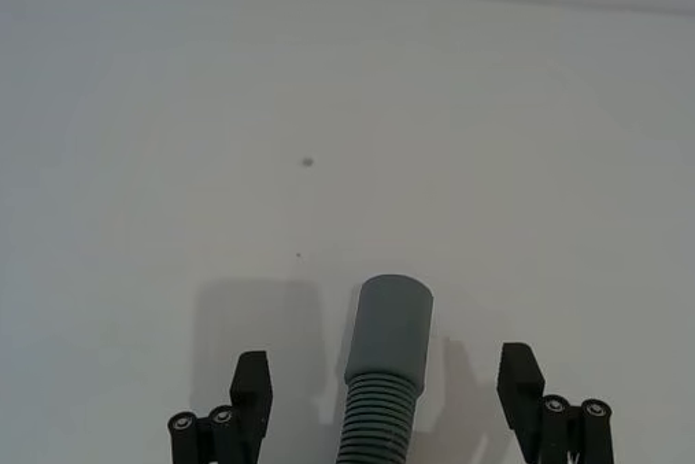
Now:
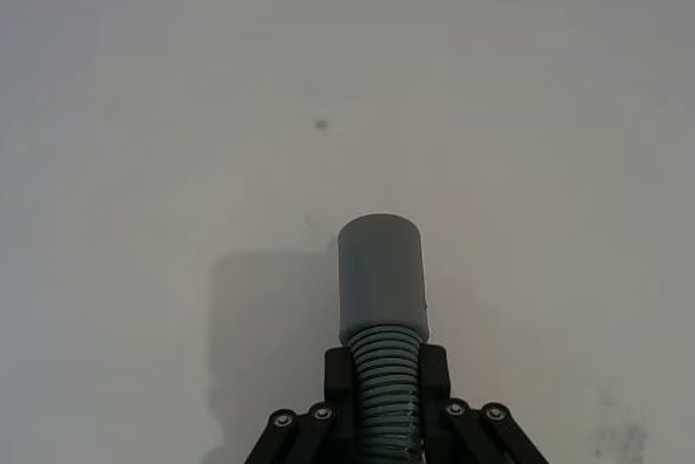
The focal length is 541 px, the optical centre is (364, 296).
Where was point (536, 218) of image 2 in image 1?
[508, 246]
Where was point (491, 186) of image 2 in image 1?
[465, 217]
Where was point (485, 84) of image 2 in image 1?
[457, 122]
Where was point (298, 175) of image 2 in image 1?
[287, 211]
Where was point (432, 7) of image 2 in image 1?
[405, 51]
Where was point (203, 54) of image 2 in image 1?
[193, 99]
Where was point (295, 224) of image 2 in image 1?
[286, 258]
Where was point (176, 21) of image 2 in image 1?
[166, 68]
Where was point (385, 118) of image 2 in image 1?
[366, 156]
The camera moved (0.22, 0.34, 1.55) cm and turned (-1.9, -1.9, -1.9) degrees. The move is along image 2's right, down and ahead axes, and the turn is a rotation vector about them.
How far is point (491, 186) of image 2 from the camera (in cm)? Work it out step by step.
In image 1: (465, 217)
Lens distortion: small
Corrected for the turn = (465, 217) rotated by (1.9, 1.9, 1.9) degrees = (487, 202)
Shift in y = 202 - 186 = 16 px
Pixels from centre = 202 - 296 = -94 px
Depth = (focal length * move down - pixels from centre * move ahead) / shift = (541 * 0.34 - (-94) * 1.55) / 16 = (183.94 - (-145.7)) / 16 = 329.64 / 16 = 20.6 cm
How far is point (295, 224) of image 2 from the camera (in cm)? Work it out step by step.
In image 1: (286, 258)
Lens distortion: small
Corrected for the turn = (286, 258) rotated by (1.9, 1.9, 1.9) degrees = (306, 238)
Shift in y = 238 - 224 = 14 px
Pixels from centre = 238 - 296 = -58 px
Depth = (focal length * move down - pixels from centre * move ahead) / shift = (541 * 0.34 - (-58) * 1.55) / 14 = (183.94 - (-89.9)) / 14 = 273.84 / 14 = 19.6 cm
